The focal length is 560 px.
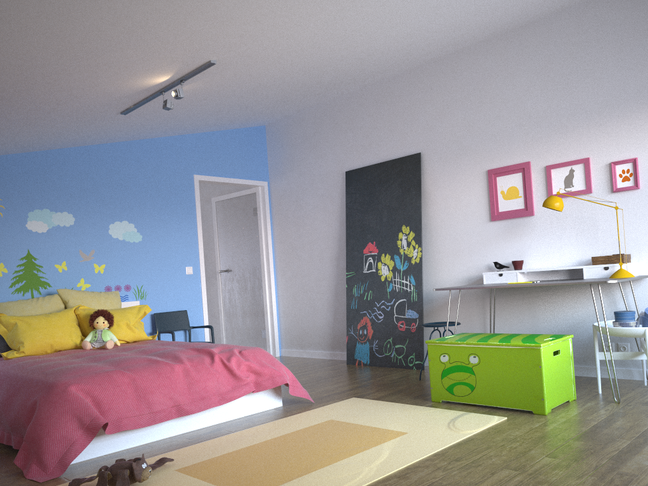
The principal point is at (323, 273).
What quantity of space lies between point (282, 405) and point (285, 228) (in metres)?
3.06

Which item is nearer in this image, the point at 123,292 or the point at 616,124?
the point at 616,124

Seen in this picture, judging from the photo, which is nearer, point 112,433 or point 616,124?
point 112,433

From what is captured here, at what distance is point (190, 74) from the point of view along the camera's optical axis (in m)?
3.53

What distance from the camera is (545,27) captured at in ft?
14.5

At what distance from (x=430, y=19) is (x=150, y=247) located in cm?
348

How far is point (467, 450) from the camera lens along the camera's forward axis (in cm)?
274

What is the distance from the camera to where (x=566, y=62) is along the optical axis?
4.31m

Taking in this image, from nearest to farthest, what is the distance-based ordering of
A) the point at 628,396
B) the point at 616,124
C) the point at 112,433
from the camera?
the point at 112,433, the point at 628,396, the point at 616,124

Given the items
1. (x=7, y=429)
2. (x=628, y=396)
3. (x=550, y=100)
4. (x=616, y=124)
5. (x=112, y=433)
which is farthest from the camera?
(x=550, y=100)

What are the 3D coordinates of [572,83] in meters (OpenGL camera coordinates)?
(1.90, 1.45, -4.29)

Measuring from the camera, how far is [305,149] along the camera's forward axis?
6.39 m

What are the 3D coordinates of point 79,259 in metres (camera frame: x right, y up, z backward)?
(-2.26, 0.14, -5.18)

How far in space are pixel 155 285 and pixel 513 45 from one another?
3.99 meters

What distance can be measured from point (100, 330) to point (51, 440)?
67.8 inches

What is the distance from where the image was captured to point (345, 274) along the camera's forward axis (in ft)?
19.8

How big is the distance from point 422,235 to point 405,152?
825 mm

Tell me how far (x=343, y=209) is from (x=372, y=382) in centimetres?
209

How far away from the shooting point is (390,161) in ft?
18.0

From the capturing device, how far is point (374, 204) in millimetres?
5614

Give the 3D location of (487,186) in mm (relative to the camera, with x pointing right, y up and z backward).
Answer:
(1408, 747, -4821)

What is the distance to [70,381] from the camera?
308 cm

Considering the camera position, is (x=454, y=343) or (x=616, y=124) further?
(x=616, y=124)
